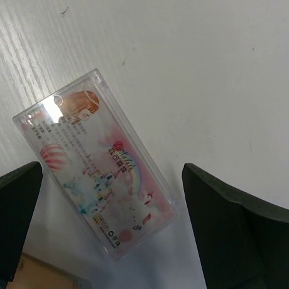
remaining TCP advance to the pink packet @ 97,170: 6 mm.
